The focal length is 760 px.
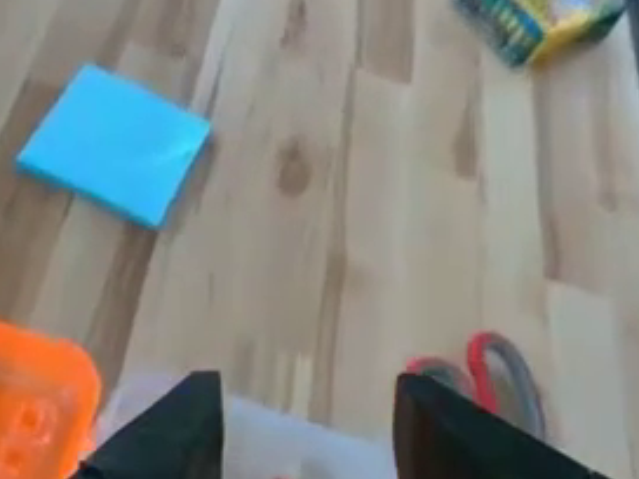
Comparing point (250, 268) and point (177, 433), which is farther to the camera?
point (250, 268)

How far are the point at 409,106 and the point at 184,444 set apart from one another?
436 millimetres

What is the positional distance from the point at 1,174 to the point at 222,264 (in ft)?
0.384

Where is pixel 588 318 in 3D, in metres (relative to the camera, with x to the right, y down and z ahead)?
(0.153, 0.046, 0.450)

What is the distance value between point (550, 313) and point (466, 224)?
0.070 m

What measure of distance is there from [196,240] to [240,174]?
0.172 ft

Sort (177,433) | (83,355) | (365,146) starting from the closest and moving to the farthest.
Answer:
(177,433) → (83,355) → (365,146)

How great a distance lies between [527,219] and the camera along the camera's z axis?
1.567 ft

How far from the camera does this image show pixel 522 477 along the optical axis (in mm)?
75

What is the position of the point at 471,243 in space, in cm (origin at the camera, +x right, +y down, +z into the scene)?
(8.6, 0.3, 45.0)

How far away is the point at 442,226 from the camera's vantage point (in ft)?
1.473

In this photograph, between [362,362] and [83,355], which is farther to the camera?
[362,362]

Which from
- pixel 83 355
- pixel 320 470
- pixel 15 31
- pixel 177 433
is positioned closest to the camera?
pixel 177 433

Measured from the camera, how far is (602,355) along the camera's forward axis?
1.442 feet

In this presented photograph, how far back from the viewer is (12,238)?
1.141 ft

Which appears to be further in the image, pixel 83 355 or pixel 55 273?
pixel 55 273

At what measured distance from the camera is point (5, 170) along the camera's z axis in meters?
0.366

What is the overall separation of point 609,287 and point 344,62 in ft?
0.702

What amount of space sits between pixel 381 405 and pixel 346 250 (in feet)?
0.288

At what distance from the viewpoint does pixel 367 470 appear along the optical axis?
1.050ft

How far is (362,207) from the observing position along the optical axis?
435 millimetres

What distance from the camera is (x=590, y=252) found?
0.482 meters

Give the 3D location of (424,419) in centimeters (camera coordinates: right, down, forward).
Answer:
(1.2, 2.2, 9.2)
